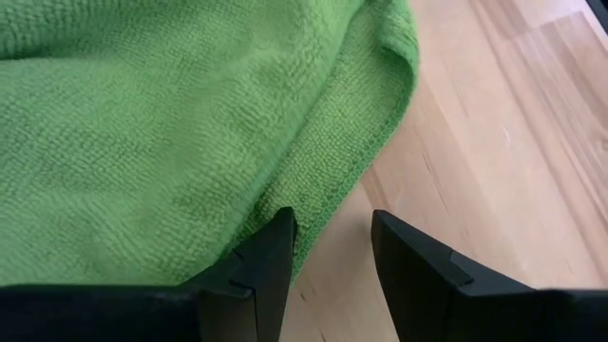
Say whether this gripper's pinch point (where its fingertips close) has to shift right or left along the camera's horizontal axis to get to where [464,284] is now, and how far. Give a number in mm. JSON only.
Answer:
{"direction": "right", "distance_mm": 20}

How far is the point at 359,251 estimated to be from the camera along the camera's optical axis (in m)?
0.113

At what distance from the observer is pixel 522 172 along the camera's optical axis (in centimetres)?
12.4

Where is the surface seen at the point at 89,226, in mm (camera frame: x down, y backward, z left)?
(17, -96, 68)

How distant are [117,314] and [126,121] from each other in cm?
9.1

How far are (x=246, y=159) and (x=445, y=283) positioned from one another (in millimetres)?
67

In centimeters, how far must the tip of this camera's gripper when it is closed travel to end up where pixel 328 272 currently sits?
1.7

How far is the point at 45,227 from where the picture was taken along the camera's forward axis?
0.094 m

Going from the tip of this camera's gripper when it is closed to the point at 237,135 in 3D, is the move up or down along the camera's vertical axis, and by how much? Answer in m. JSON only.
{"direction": "up", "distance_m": 0.032}

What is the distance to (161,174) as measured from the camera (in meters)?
0.103

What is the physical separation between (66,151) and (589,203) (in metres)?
0.197

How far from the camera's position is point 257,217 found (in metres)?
0.106

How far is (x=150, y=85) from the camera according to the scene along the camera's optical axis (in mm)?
112

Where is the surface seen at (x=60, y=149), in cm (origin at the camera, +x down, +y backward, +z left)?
(-0.8, -10.0, 8.1)

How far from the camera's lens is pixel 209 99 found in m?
0.107

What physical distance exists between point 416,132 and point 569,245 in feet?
0.248

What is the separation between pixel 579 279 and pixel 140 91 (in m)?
0.182

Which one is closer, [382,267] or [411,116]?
[382,267]

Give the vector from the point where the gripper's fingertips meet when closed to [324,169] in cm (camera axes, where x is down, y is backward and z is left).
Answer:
(-2.1, -0.4, 0.4)

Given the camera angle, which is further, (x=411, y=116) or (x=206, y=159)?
(x=411, y=116)

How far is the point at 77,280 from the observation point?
0.303 ft

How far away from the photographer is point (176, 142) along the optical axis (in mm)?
106

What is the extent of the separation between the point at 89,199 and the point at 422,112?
0.409 feet

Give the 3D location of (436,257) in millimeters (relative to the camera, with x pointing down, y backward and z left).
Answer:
(19, -70, -30)

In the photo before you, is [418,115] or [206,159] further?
[418,115]
